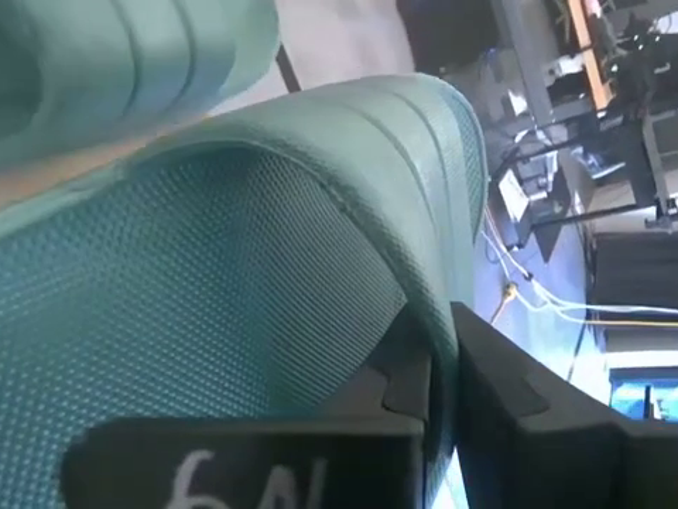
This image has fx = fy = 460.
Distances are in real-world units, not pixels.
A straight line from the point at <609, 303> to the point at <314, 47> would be 3.52 metres long.
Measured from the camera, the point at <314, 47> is 1.87 metres away.
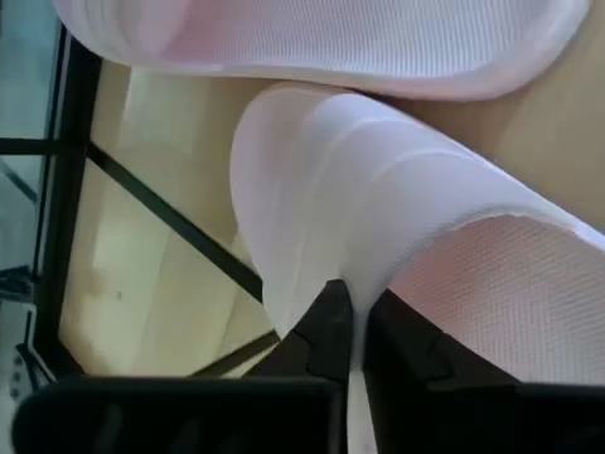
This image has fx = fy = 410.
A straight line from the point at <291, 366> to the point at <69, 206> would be 0.27 metres long.
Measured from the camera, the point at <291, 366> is 0.06 metres away.
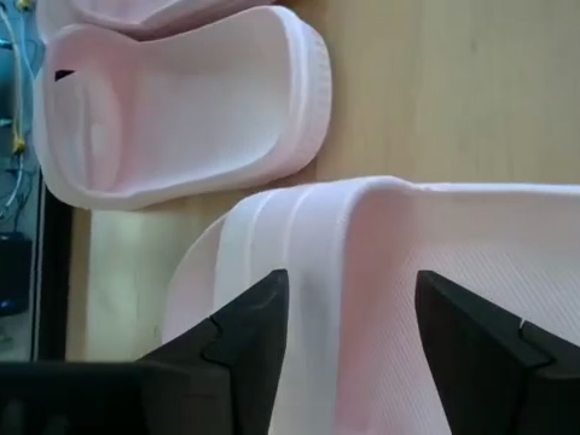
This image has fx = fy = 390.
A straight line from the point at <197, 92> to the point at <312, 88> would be 0.08 metres long.
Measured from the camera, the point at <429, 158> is 0.15 metres away.
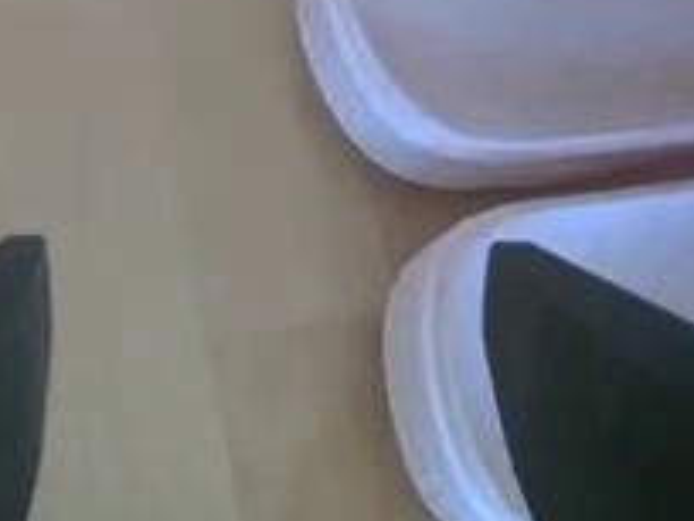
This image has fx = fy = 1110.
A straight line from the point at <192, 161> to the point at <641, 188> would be 0.11 metres long.
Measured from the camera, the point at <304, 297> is 0.26 metres away.
